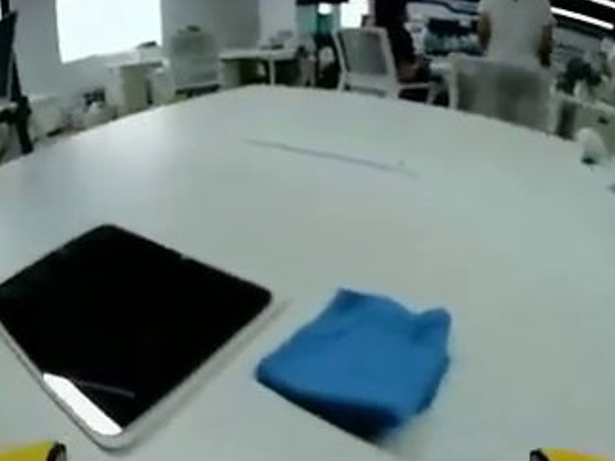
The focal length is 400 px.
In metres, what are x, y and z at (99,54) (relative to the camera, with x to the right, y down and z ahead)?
(-2.643, -2.400, 4.383)

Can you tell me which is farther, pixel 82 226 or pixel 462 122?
pixel 462 122

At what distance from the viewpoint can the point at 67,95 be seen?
13.871 feet

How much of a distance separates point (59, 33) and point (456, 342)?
17.897 ft

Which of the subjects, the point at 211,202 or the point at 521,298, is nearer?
the point at 521,298

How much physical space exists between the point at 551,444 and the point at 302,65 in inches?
166.00

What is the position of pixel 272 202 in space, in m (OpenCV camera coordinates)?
(-0.039, -0.032, 0.444)

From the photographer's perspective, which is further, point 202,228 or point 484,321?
point 202,228

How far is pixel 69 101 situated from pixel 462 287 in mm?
5341

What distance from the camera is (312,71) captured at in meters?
4.016

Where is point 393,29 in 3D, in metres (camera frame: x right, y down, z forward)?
(0.505, -1.164, 2.066)

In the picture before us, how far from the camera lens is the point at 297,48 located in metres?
3.925

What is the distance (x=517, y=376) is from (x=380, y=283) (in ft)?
0.422

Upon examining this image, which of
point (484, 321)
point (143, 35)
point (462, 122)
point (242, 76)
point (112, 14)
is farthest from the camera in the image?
point (143, 35)

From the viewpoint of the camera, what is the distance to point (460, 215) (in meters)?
0.430

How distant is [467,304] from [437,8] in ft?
19.102

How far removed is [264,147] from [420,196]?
0.910 ft

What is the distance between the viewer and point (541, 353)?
0.239m

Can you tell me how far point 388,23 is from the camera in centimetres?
217.0

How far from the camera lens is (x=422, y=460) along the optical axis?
174 mm

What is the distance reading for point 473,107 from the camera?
1604mm

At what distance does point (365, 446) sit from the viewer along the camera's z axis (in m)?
0.182

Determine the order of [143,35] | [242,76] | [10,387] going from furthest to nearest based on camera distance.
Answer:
[143,35] > [242,76] > [10,387]
